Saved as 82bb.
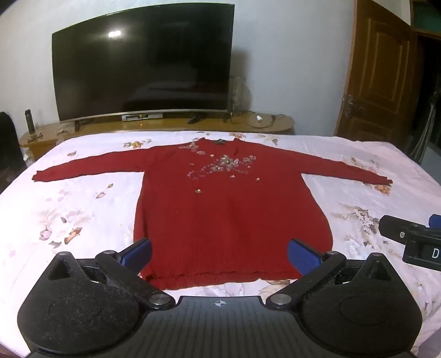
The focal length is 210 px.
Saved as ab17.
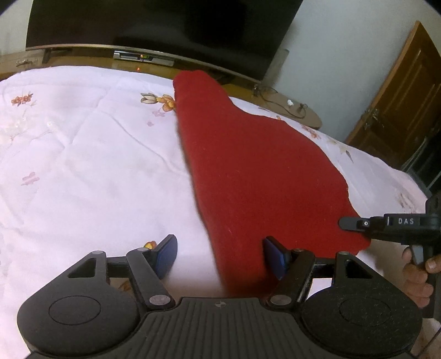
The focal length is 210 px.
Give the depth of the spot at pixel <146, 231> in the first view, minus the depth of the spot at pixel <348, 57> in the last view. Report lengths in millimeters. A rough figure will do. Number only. -588
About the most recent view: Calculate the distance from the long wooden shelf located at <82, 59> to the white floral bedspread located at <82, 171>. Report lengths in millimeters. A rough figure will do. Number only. 850
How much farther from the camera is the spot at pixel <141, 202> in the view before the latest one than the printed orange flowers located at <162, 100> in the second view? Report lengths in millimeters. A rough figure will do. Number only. 133
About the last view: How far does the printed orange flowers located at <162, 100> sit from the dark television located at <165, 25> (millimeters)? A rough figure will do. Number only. 629
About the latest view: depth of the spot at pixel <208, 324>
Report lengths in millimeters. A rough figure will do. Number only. 50
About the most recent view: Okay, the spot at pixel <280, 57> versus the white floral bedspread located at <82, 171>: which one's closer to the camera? white floral bedspread located at <82, 171>
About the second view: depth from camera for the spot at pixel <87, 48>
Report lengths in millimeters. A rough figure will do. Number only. 622
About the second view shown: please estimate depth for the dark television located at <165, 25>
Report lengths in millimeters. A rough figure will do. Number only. 617
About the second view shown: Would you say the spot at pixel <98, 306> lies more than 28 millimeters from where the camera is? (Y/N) Y
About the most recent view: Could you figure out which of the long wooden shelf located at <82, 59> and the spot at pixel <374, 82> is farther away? spot at pixel <374, 82>
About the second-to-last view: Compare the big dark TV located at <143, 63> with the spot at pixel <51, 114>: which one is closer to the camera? big dark TV located at <143, 63>
